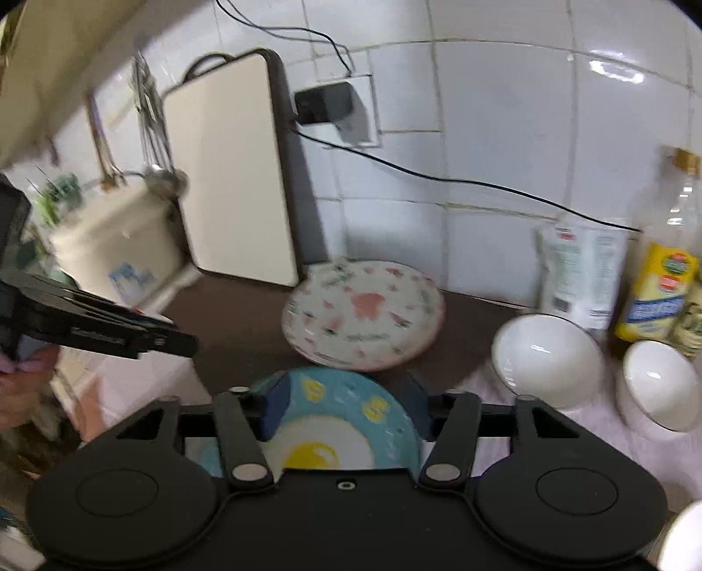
In this photo, of the wall socket @ column 370, row 126 and the blue plate @ column 342, row 413, the more distant one is the wall socket.
The cream container @ column 114, row 246 lies at roughly 47.0 cm from the camera.
Comparing the spot at column 534, row 122 with the pouch @ column 579, row 268, the nearer to the camera is the spot at column 534, row 122.
In this photo, of the spot at column 332, row 348 and the spot at column 333, row 209, the one closer to the camera is the spot at column 332, row 348.
Relative to the camera, the spot at column 352, row 314 sits at a depth of 43.9 cm.
Depth comparison of the spot at column 253, row 136 and the spot at column 227, row 257: the farther is the spot at column 227, row 257.
Relative to the camera, the spot at column 405, row 268 sits at a depth of 46.1 cm.
The actual distance between the spot at column 332, row 348 and the wall socket @ column 370, row 126 is close to 27.9 cm.
